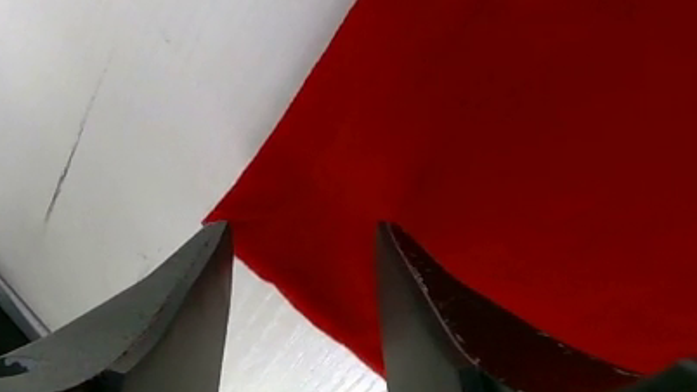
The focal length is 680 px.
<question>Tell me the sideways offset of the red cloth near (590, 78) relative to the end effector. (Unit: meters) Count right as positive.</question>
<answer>0.056</answer>
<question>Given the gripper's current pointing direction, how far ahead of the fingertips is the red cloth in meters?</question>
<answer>0.006</answer>
